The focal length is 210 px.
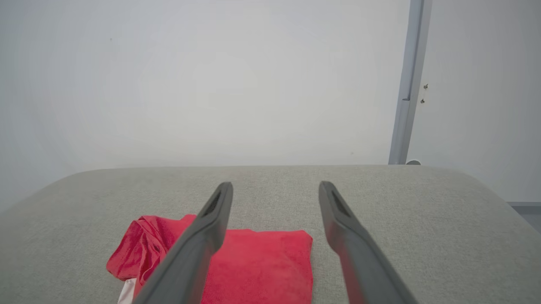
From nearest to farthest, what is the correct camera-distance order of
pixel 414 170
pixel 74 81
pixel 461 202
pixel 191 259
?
pixel 191 259 < pixel 461 202 < pixel 414 170 < pixel 74 81

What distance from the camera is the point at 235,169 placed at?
492 millimetres

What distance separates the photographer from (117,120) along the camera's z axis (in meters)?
0.713

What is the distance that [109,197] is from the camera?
440mm

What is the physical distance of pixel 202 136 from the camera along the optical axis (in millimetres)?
693

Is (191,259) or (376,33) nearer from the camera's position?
(191,259)

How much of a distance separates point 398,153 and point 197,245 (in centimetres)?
68.0

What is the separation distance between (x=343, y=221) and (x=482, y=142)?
29.76 inches

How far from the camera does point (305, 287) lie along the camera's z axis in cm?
21.1

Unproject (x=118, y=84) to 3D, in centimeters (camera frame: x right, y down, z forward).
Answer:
(-47.2, -20.9, 65.0)

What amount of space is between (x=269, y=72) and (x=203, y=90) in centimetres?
20.2

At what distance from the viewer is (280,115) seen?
0.621m

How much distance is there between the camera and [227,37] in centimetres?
54.3

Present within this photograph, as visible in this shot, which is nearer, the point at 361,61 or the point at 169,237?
the point at 169,237

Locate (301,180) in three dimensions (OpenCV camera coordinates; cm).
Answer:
(6.0, 5.5, 41.6)

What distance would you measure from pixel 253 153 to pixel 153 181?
12.05 inches

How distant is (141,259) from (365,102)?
576mm

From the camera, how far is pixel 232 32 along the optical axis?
1.760 feet

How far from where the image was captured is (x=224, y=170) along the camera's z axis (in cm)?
49.3

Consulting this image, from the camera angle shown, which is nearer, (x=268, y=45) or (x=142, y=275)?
(x=142, y=275)

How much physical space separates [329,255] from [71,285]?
33.4 cm

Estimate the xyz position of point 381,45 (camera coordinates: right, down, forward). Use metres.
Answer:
(0.265, -0.255, 0.502)

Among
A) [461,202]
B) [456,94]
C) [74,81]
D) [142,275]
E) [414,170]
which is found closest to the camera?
[142,275]
